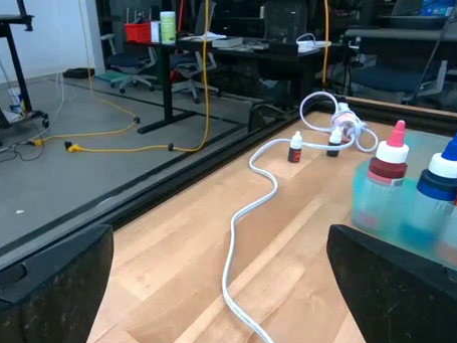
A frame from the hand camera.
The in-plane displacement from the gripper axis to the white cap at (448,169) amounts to 22.6 centimetres to the right and 3.3 centimetres down.
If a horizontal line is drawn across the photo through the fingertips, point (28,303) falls below it.
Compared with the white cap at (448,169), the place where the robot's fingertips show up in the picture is lower.
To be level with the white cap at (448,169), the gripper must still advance 19.1 centimetres.
